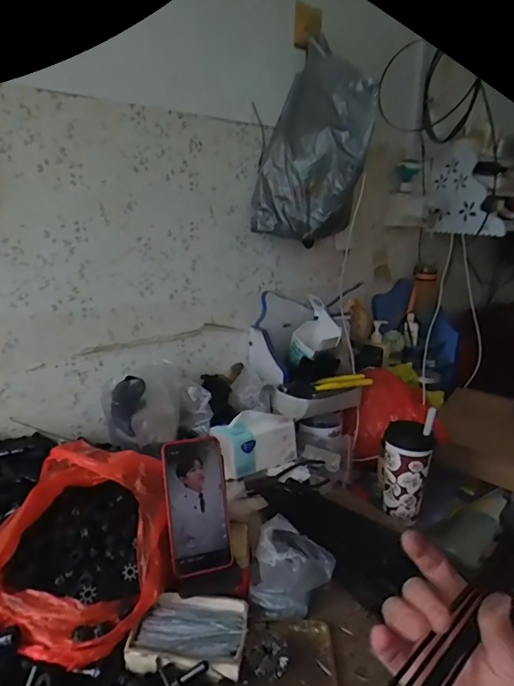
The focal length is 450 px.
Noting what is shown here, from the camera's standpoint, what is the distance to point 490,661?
25.6cm

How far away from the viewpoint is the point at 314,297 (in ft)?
3.534

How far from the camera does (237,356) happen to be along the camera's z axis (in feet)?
3.428

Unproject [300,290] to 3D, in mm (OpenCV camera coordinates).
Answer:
(105, -127, 1091)

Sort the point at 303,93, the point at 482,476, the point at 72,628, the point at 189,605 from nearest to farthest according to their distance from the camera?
the point at 72,628 < the point at 189,605 < the point at 303,93 < the point at 482,476

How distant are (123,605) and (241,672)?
0.149m

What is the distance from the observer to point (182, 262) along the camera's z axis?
0.903m

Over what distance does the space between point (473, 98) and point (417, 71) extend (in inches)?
8.89

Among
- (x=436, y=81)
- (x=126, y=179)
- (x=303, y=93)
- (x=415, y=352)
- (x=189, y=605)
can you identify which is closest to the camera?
(x=189, y=605)

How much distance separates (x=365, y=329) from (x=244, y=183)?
529 mm

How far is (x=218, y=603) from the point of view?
1.827ft

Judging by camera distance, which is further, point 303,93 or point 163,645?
point 303,93

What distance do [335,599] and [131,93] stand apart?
148.1 cm

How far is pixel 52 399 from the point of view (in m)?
0.820

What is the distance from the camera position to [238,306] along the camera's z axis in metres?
1.014

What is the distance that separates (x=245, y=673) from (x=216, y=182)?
800mm

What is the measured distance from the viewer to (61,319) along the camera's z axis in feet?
2.624

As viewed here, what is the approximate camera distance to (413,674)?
0.278 metres

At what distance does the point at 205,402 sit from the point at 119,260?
1.015 feet

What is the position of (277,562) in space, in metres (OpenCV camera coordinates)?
(0.027, 0.290, 0.598)

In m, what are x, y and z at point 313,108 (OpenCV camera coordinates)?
(0.107, -0.446, 0.857)

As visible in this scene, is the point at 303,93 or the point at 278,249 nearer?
the point at 303,93

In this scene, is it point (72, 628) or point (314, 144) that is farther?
point (314, 144)
